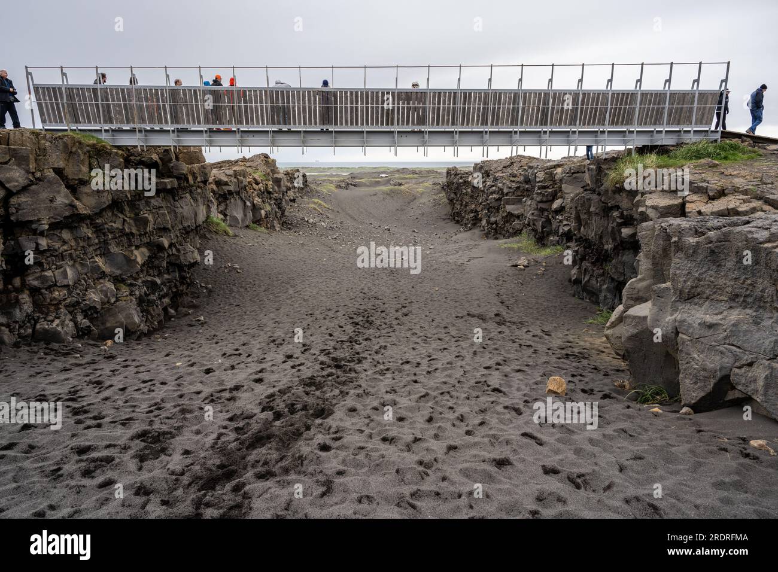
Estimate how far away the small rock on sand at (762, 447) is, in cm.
569.1
